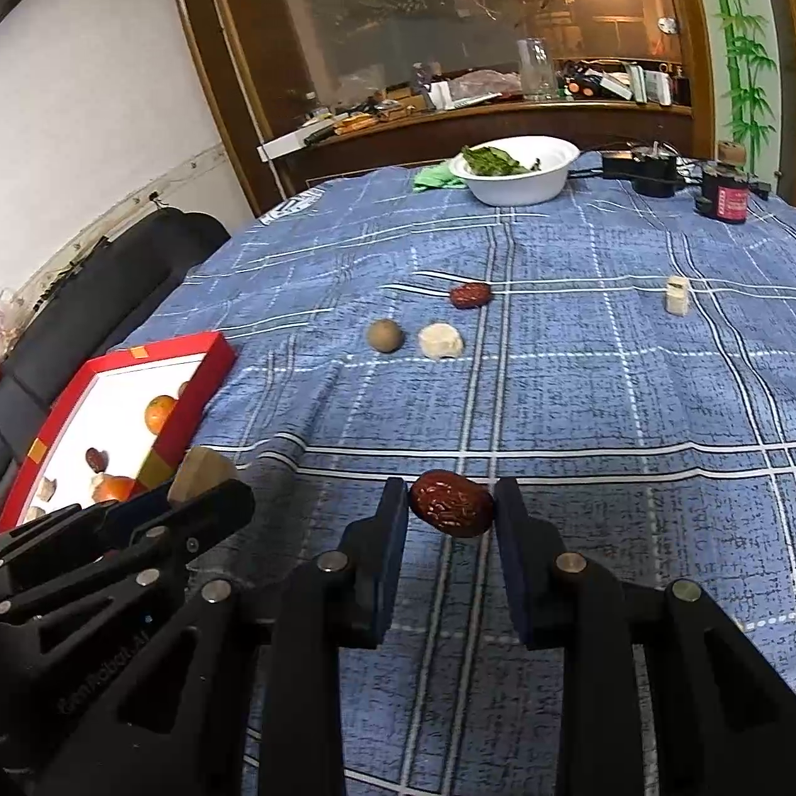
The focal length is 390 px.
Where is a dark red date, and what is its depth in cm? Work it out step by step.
Location: (450, 503)
Edges: (440, 531), (464, 476)
Apparent size = √((464 - 440)² + (531 - 476)²) = 60 px
Real size ≈ 1.8 cm
Depth = focal length × real size / apparent size = 390 × 1.8 / 60 = 11.7 cm
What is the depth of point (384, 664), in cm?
11.5
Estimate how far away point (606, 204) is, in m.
0.333
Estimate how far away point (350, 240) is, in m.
0.393
